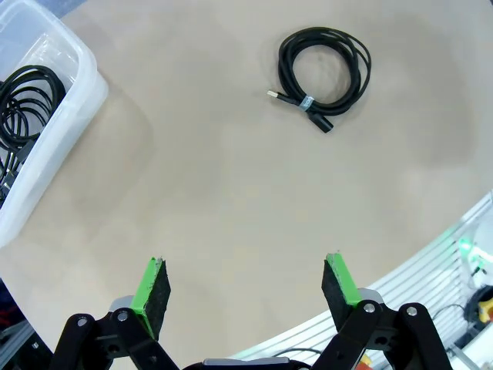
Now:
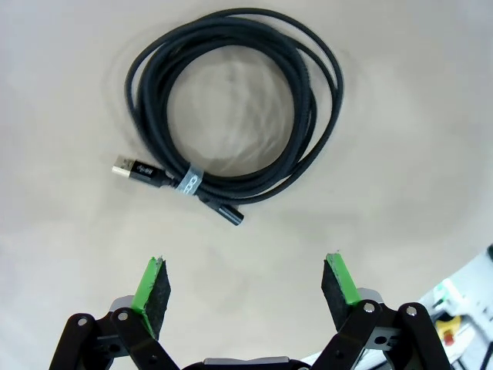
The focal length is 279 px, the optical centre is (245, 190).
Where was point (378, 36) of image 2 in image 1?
[382, 42]
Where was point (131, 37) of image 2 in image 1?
[273, 36]
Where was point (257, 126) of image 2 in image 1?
[334, 82]
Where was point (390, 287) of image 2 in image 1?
[428, 207]
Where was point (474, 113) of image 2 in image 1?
[448, 83]
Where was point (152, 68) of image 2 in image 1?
[290, 46]
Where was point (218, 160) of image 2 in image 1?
[317, 98]
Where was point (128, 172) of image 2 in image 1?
[276, 94]
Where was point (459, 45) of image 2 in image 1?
[428, 44]
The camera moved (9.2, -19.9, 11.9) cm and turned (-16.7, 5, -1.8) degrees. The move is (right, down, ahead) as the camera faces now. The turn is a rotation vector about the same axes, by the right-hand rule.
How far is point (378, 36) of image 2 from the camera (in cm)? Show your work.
Match in image 1: (382, 42)
Lens distortion: too large to triangulate
Estimated depth ≈ 17.1 cm
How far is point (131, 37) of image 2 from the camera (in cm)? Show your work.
Match in image 1: (273, 36)
Lens distortion: too large to triangulate
Estimated depth ≈ 14.9 cm
